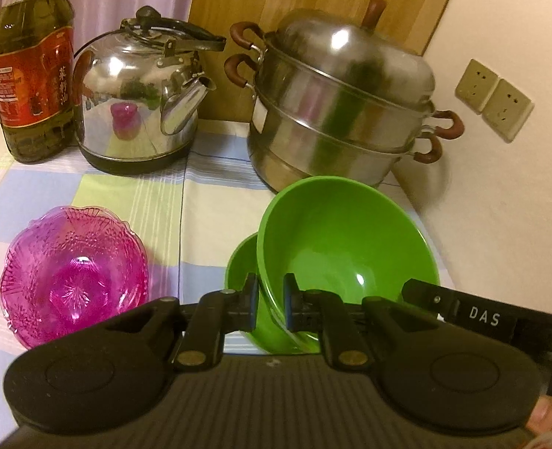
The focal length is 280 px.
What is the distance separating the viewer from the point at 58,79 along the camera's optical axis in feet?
0.91

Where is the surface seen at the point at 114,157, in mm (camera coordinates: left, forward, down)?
(247, 360, -100)

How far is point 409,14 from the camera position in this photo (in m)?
0.41

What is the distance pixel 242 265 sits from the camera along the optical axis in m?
0.27

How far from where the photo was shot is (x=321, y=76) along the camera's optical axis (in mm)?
293

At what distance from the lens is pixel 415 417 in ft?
0.13

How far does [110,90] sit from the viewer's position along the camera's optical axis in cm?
29.6

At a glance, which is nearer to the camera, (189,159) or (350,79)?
(350,79)

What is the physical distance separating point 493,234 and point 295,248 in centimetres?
38.1

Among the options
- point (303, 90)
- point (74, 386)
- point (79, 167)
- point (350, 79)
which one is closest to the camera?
point (74, 386)

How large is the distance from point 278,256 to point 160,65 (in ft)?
0.93

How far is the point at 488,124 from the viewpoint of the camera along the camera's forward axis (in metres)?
0.36

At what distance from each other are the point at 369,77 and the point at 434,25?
0.39m

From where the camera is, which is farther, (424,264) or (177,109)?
(177,109)

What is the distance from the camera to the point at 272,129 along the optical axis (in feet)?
1.23

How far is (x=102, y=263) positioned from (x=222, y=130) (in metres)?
0.36

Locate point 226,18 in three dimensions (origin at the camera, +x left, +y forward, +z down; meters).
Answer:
(0.088, 0.385, -0.366)

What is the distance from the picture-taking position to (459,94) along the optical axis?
1.343 feet

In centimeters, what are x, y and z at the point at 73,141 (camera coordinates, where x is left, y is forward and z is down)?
(37.2, 38.9, -14.8)

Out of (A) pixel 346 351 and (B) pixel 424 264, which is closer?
(A) pixel 346 351

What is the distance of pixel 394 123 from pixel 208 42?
0.29m

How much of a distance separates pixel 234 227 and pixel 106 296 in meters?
0.20

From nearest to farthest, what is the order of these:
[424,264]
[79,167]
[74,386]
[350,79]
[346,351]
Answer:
1. [74,386]
2. [346,351]
3. [424,264]
4. [350,79]
5. [79,167]
